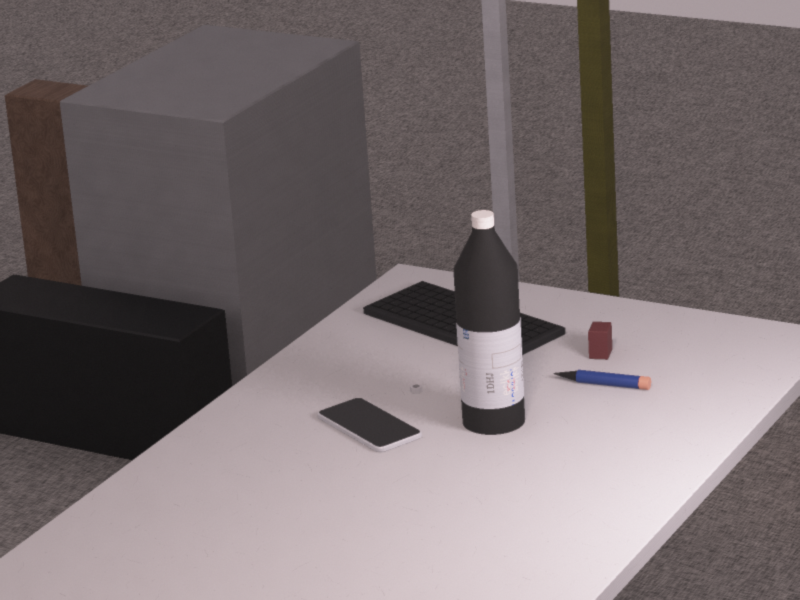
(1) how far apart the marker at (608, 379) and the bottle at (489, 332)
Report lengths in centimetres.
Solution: About 26 cm, straight-line.
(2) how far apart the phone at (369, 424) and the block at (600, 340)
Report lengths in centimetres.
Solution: About 39 cm, straight-line.
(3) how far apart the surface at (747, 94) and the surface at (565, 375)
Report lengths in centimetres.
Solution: About 413 cm, straight-line.
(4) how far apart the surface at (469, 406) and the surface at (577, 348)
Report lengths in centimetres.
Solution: About 31 cm, straight-line.
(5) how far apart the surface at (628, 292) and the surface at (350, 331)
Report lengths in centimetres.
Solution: About 255 cm, straight-line.
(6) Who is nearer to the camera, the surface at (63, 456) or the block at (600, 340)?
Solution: The block at (600, 340) is in front.
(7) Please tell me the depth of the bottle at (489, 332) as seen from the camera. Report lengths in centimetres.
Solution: I'd say 360 cm.
